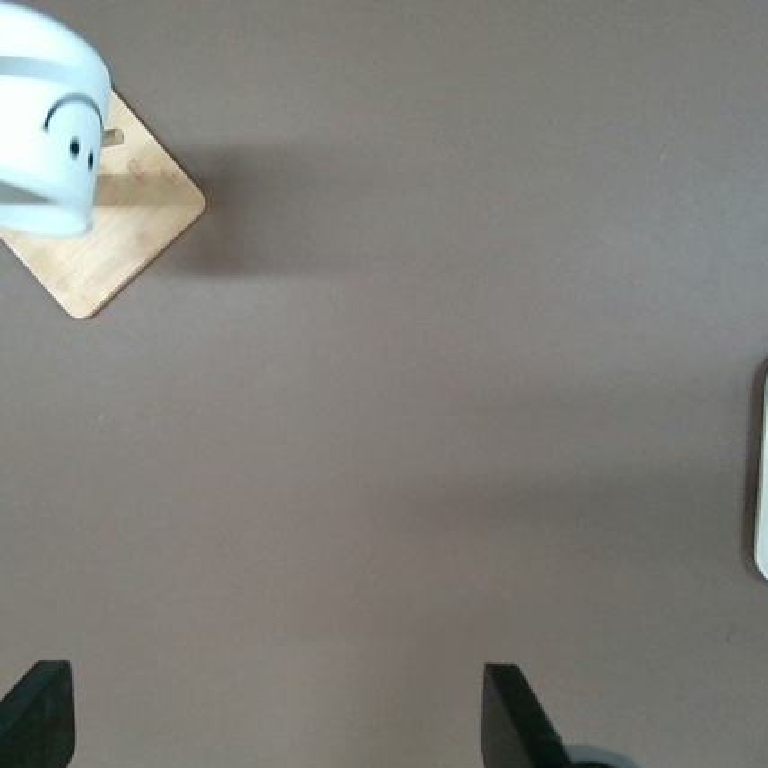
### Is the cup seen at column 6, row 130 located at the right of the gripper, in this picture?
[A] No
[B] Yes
A

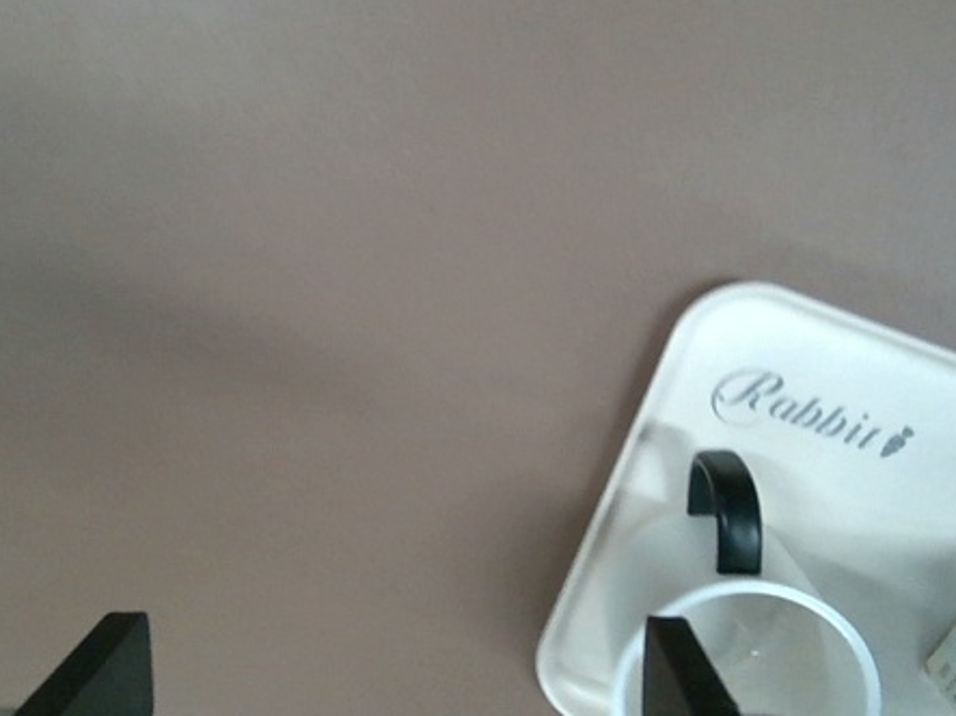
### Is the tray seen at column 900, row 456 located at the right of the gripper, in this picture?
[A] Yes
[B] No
A

